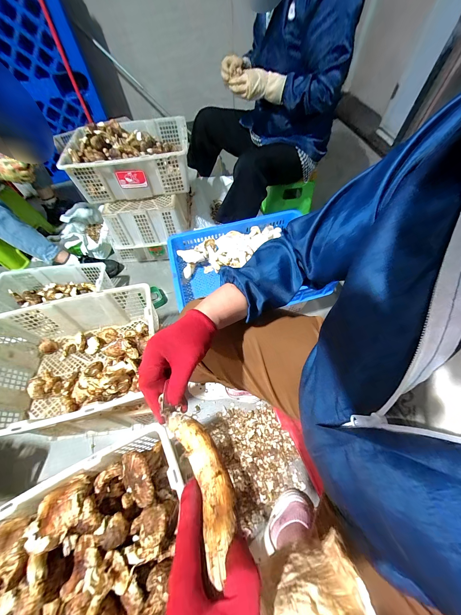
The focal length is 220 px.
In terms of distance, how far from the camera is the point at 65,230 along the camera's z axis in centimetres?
124.8

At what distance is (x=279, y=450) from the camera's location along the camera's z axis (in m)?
0.726

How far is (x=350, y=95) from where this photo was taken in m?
1.778

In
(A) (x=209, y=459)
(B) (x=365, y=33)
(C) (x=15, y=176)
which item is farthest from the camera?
(B) (x=365, y=33)

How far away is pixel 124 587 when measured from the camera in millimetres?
411

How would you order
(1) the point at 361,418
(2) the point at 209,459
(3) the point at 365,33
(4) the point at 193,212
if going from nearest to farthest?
(1) the point at 361,418, (2) the point at 209,459, (4) the point at 193,212, (3) the point at 365,33

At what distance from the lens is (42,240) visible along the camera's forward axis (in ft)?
3.343

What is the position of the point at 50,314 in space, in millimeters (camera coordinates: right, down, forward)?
(-584, 21, 712)

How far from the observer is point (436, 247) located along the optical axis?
13.9 centimetres

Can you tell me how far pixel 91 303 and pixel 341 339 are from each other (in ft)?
2.515

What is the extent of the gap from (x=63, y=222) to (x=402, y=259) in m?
1.793

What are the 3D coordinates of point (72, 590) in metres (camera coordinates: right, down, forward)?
(-0.287, 0.513, 0.398)

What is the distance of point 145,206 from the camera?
36.43 inches

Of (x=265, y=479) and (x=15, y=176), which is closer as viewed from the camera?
(x=265, y=479)

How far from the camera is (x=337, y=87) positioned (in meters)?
0.725

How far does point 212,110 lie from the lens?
108.1 cm

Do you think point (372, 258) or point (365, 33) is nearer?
point (372, 258)

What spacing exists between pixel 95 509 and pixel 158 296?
79.9cm

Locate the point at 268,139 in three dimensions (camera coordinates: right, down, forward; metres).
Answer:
(0.159, -0.697, 0.912)

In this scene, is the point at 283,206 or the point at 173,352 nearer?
the point at 173,352

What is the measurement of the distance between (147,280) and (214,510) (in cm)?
106.2

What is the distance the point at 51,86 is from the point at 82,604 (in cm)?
228.1

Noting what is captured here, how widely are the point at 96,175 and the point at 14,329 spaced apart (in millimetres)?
624
